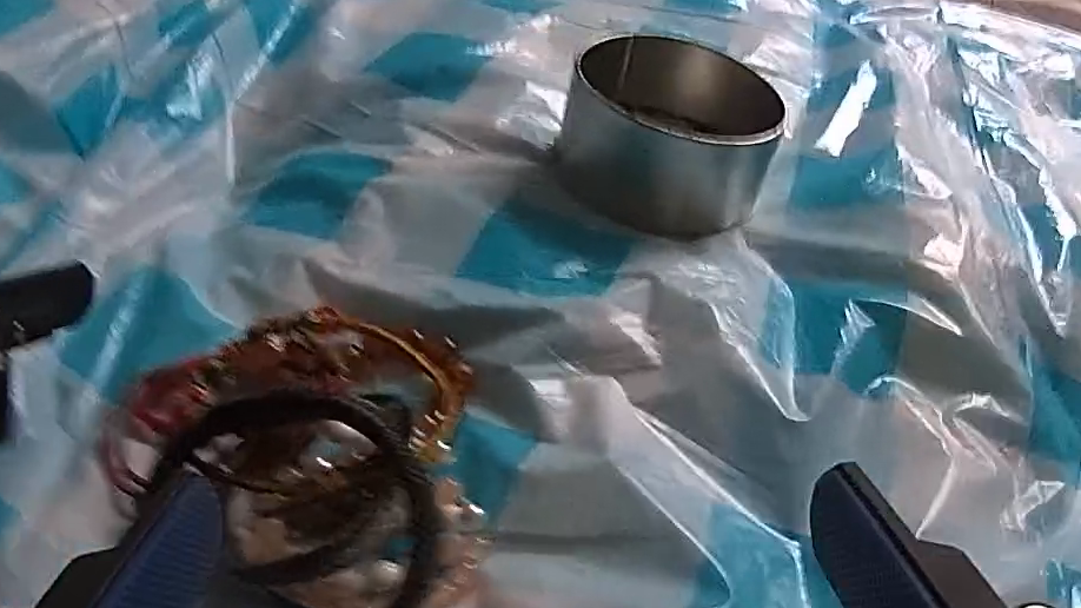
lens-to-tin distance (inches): 10.8
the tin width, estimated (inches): 3.6
